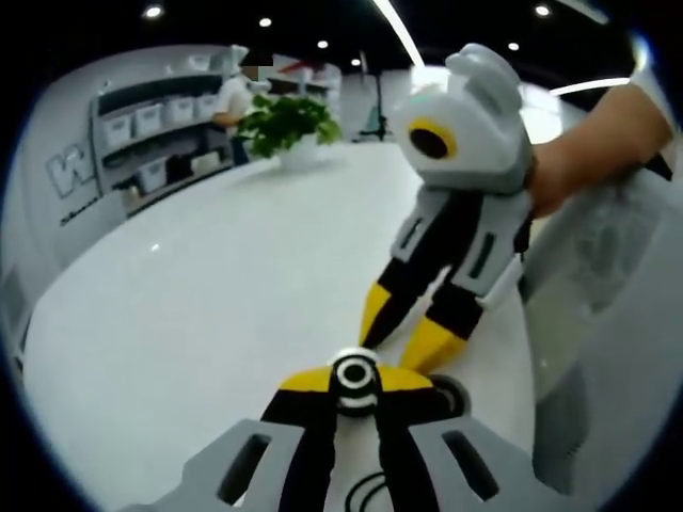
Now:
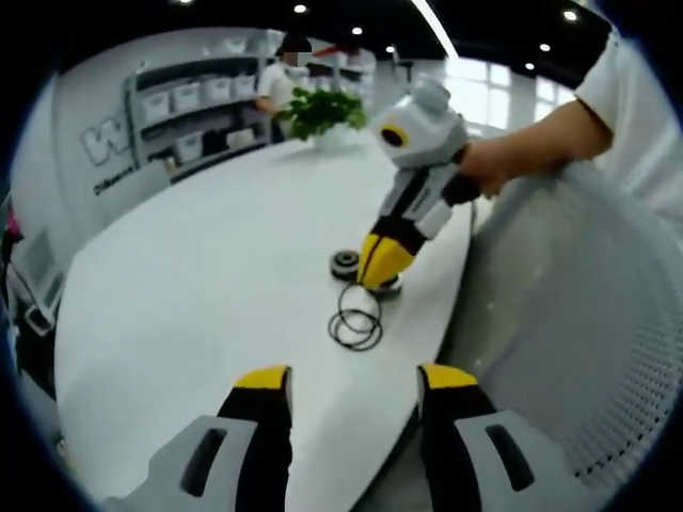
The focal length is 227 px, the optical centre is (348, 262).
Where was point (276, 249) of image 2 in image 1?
[226, 336]
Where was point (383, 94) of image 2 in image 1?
[350, 108]
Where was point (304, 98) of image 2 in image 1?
[266, 109]
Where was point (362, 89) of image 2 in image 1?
[328, 103]
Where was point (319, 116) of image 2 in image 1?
[284, 127]
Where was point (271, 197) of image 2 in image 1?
[224, 236]
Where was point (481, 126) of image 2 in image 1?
hidden
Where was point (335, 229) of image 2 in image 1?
[318, 291]
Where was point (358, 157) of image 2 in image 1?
[332, 173]
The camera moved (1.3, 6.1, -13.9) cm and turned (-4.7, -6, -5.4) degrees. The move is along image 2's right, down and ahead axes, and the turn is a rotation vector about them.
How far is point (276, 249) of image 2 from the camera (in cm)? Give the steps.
In image 1: (226, 336)
Lens distortion: too large to triangulate
Depth by eye ≈ 32.4 cm
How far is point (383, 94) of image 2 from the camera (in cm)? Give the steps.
In image 1: (350, 108)
Lens distortion: too large to triangulate
Depth by eye ≈ 374.8 cm
